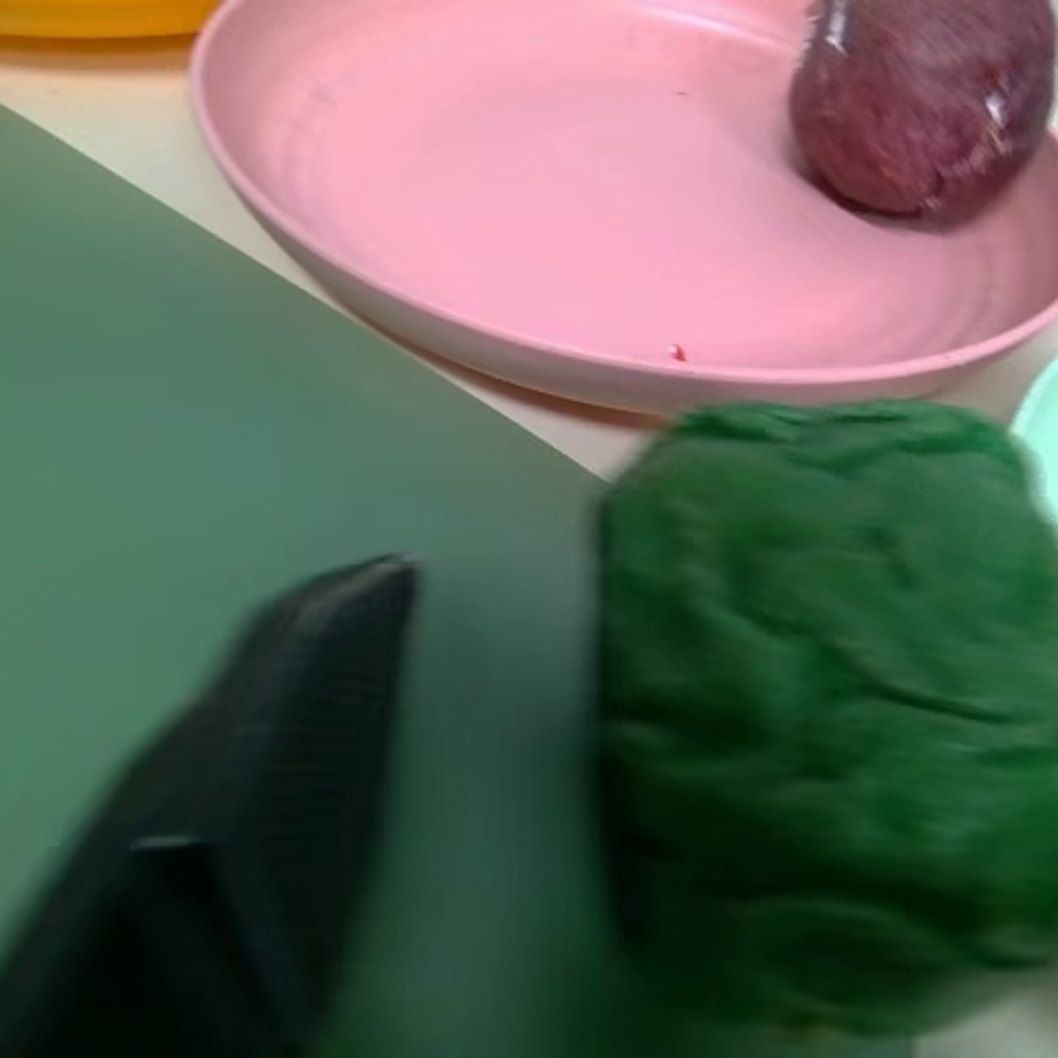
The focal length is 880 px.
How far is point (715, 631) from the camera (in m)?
0.065
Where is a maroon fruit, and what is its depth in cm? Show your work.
Position in the image: (920, 98)
Opposite edges: (792, 110), (1050, 110)
Span in pixels = 1050 - 792 = 258 px
True span ≈ 5.7 cm
Distance = focal length * true span / span in pixels = 880 * 5.7 / 258 = 19.4 cm
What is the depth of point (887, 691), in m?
0.061
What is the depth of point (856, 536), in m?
0.068
